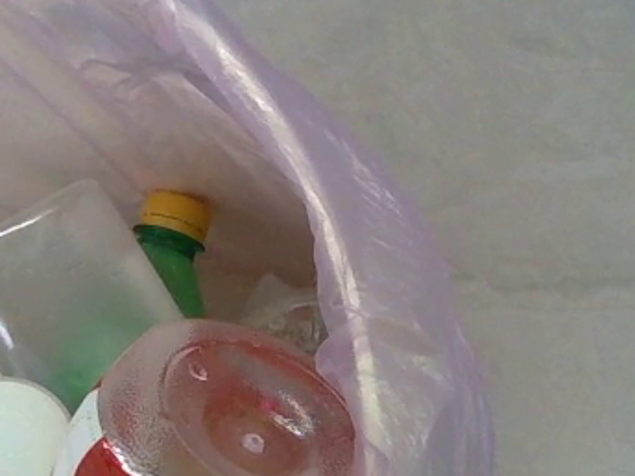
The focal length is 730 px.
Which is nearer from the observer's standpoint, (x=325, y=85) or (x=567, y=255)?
(x=567, y=255)

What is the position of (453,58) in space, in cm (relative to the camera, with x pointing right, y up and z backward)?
(8.5, 11.2, -46.3)

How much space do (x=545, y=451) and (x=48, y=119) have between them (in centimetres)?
29.4

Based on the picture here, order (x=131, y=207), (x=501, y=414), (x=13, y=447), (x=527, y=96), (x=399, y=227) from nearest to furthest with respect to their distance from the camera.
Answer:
(x=399, y=227), (x=13, y=447), (x=131, y=207), (x=501, y=414), (x=527, y=96)

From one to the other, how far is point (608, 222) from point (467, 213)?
7.8 centimetres

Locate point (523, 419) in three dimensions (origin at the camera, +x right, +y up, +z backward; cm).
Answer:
(11.2, -9.9, -38.9)

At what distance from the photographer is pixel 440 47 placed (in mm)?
468

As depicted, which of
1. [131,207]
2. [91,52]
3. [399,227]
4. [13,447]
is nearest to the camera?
[399,227]

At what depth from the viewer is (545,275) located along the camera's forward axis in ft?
1.34

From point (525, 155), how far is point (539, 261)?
65 mm

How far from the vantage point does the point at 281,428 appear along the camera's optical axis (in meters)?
0.15

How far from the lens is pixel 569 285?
0.40 metres

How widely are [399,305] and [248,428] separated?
0.143 feet

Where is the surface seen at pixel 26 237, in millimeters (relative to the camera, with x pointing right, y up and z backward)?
(-93, 0, -231)

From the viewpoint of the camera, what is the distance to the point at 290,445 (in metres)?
0.14

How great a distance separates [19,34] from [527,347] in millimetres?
298

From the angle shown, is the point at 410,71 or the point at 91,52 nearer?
the point at 91,52

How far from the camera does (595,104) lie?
0.43m

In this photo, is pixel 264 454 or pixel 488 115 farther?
pixel 488 115

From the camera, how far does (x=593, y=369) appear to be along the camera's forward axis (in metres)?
0.39

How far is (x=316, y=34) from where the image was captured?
496 millimetres

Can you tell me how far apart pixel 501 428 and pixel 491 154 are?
16.1cm

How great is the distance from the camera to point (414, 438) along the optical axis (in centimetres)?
11.0
